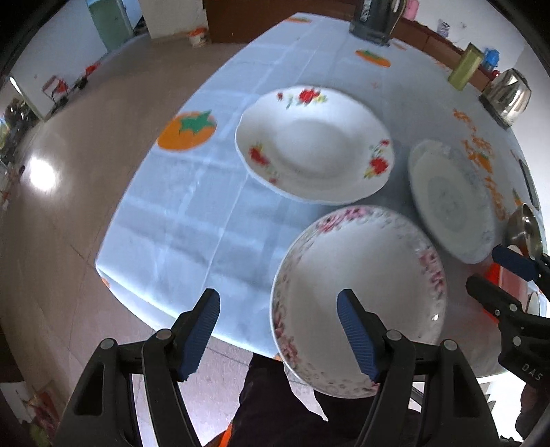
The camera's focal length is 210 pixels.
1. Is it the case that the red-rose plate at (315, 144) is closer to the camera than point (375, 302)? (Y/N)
N.
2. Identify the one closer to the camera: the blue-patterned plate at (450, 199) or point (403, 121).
the blue-patterned plate at (450, 199)
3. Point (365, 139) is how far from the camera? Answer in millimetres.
224 mm from the camera.
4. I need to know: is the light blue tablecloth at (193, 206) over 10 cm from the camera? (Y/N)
Y.
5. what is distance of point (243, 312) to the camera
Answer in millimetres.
Its depth is about 184 mm.
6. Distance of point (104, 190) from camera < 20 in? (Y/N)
N.
